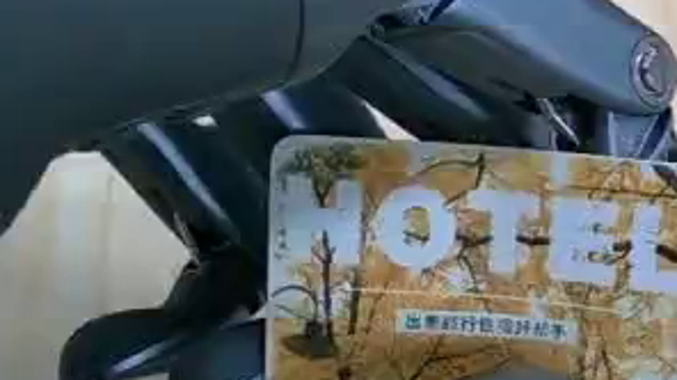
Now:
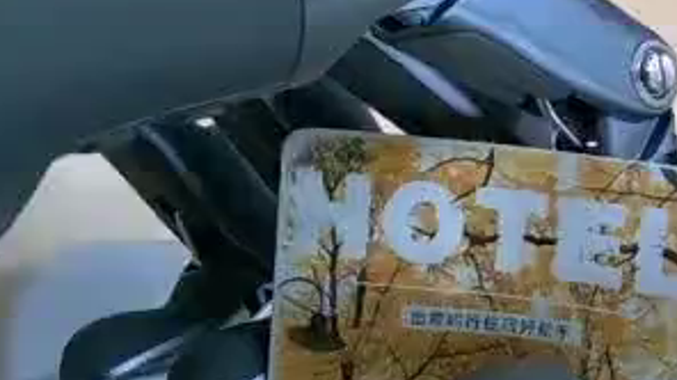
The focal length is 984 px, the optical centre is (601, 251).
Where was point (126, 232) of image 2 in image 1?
out of view
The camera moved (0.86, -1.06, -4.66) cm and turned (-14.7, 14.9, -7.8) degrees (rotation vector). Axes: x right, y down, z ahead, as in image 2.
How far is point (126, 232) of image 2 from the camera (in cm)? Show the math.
In image 1: out of view, so can't triangulate
Depth ~ 19.1 cm
